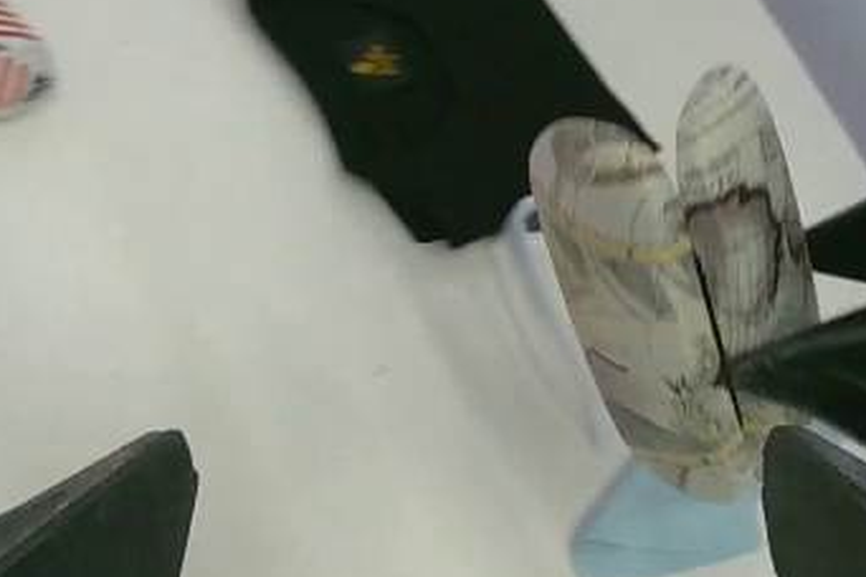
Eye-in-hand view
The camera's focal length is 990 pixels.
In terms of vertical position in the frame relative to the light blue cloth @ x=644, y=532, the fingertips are further up.
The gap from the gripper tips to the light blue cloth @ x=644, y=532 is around 43.2 centimetres.
